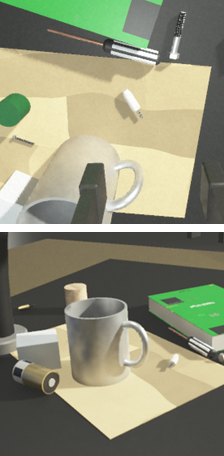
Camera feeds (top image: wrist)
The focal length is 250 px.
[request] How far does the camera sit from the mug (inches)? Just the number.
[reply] 9.3
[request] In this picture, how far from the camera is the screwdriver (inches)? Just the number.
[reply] 10.3
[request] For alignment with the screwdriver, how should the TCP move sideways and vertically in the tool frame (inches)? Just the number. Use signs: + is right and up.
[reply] (-1.3, 1.0)
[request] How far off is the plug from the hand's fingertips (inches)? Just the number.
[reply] 6.9
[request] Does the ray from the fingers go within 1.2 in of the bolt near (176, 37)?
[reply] no
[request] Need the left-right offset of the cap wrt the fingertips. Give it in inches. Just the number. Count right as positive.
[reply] -6.1
